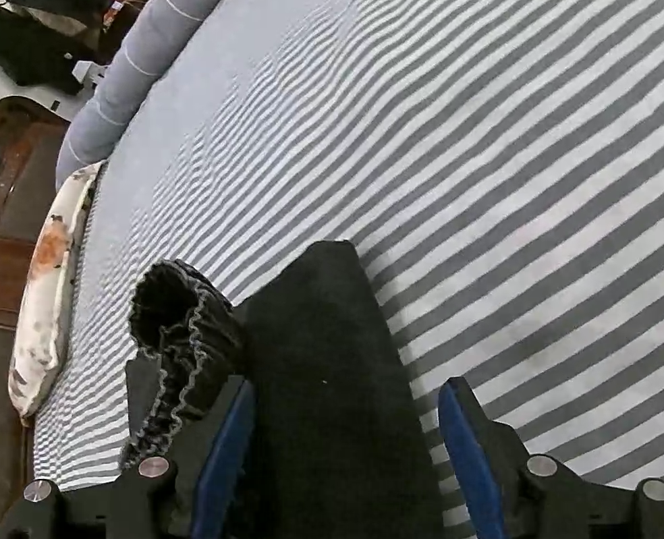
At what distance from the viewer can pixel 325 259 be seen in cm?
21.8

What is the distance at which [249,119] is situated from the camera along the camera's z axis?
1.352 ft

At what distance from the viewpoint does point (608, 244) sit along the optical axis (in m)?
0.143

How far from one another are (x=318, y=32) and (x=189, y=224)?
0.816 feet

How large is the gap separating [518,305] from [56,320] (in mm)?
876

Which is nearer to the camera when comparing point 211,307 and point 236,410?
point 236,410

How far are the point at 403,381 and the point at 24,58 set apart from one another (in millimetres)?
2598

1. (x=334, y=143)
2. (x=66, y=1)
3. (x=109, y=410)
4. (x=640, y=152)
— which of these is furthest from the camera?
(x=66, y=1)

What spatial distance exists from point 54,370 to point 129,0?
8.776 feet

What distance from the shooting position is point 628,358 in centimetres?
12.6

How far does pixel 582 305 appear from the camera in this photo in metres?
0.145

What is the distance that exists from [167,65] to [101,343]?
0.759 meters

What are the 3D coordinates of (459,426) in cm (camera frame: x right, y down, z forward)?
(3.0, 3.7, 9.0)

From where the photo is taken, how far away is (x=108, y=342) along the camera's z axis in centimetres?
52.2

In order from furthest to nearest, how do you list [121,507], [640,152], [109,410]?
[109,410]
[640,152]
[121,507]

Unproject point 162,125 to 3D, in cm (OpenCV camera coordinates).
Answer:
(-31.3, -26.6, 68.6)

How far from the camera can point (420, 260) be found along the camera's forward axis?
20.9 centimetres

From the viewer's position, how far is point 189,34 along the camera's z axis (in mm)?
884

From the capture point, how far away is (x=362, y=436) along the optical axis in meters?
0.178

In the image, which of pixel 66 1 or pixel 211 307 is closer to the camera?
pixel 211 307

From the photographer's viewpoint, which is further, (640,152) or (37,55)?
(37,55)

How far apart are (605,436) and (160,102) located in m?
0.921

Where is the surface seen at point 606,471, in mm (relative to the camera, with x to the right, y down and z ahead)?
(104, 77, 118)
